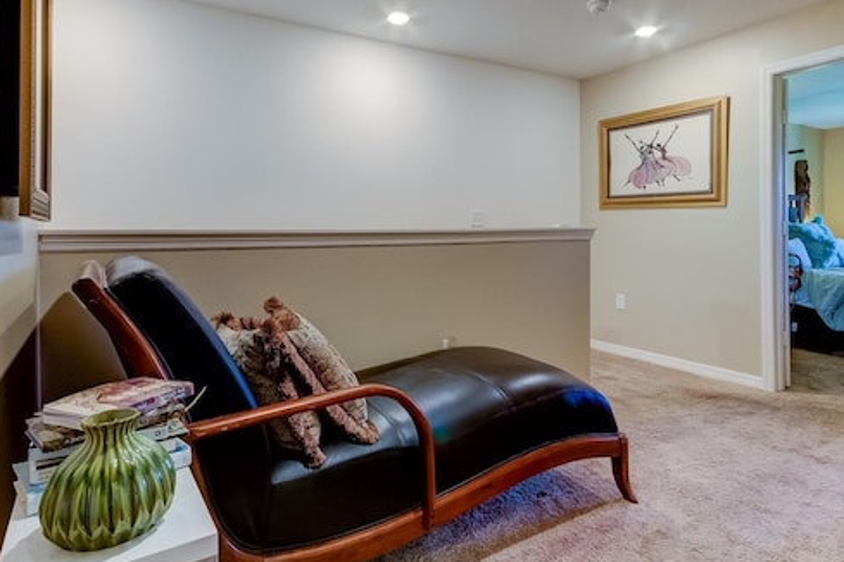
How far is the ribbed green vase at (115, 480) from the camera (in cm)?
77.2
